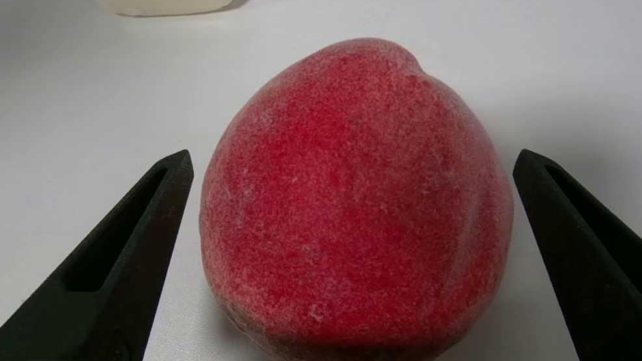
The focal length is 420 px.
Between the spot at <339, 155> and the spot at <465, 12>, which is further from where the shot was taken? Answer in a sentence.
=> As for the spot at <465, 12> and the spot at <339, 155>, the farther away is the spot at <465, 12>.
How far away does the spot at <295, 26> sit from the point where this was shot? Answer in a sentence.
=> Judging by eye, the spot at <295, 26> is 7.0 inches from the camera.
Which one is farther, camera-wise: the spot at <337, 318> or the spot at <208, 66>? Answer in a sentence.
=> Out of the spot at <337, 318> and the spot at <208, 66>, the one further from the camera is the spot at <208, 66>.
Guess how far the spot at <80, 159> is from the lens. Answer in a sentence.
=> The spot at <80, 159> has a depth from the camera of 6.4 inches.
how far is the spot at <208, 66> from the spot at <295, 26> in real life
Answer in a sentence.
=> The 3D distance between the spot at <295, 26> and the spot at <208, 66> comes to 1.6 inches.
